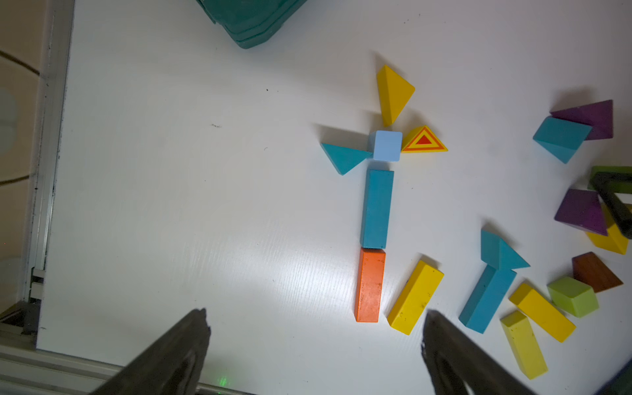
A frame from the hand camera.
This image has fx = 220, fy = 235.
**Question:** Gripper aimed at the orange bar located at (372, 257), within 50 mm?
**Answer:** no

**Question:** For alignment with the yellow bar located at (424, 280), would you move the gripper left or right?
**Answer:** right

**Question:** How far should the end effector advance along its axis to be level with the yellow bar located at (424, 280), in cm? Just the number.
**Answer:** 14.4

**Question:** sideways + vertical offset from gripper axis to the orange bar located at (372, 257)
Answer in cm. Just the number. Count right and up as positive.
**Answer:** (7.0, -9.8)

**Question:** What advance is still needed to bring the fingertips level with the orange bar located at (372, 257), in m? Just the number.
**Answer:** 0.150

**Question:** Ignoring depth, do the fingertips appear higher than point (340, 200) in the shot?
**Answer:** no

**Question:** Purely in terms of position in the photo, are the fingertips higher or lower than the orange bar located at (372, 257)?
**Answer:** lower

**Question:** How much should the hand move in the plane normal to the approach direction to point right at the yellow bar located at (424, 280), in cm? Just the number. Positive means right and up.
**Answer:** (13.9, -12.8)

